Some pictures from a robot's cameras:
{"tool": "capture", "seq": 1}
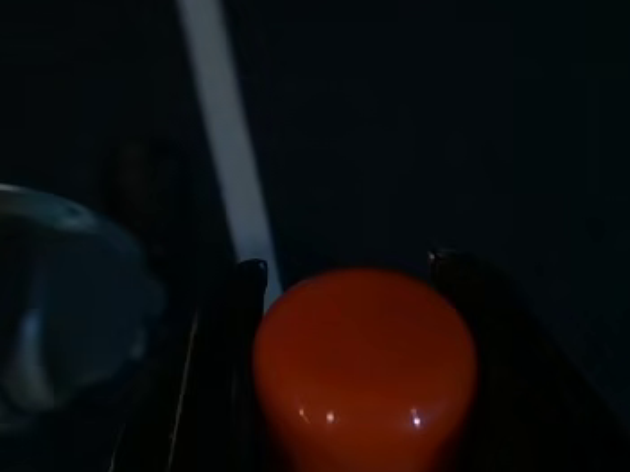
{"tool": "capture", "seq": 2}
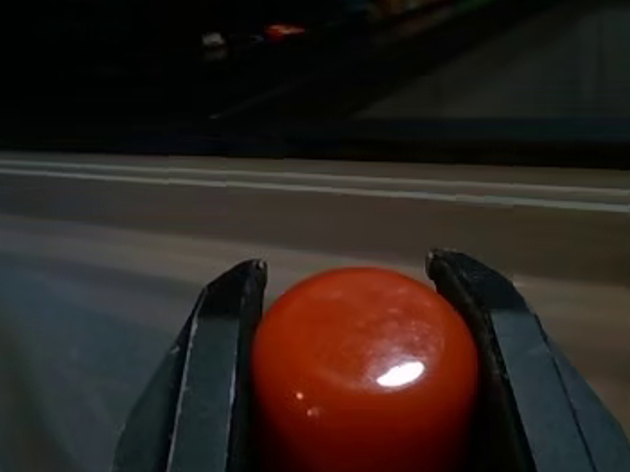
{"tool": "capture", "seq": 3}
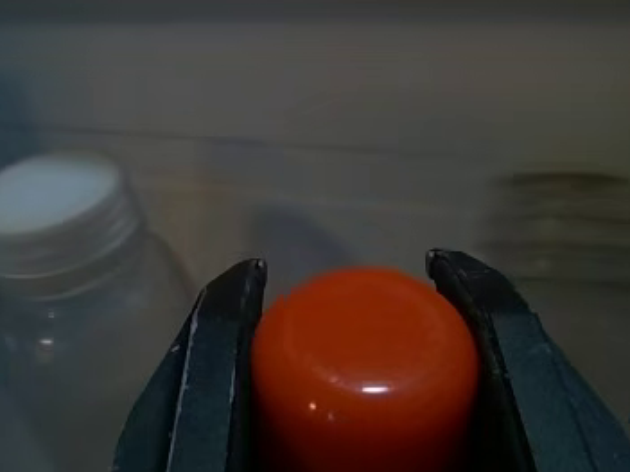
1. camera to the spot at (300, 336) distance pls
8.0 cm.
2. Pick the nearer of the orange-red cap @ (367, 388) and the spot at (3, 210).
The orange-red cap @ (367, 388).
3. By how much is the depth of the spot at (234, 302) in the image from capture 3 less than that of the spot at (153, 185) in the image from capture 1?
48.2 cm.
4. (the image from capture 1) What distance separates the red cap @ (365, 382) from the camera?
7.1 cm.
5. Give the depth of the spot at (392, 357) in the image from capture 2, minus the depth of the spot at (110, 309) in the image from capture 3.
-8.4 cm.
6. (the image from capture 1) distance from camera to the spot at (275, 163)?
58.7 cm.
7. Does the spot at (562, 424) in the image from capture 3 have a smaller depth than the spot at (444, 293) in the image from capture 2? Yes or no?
Yes.
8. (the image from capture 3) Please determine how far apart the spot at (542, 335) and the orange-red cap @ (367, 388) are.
2.3 cm.
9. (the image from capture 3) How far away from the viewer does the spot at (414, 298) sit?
8.6 cm.
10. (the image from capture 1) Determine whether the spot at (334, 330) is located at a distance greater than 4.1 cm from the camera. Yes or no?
Yes.
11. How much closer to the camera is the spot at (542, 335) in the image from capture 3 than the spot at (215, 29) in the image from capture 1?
49.6 cm.
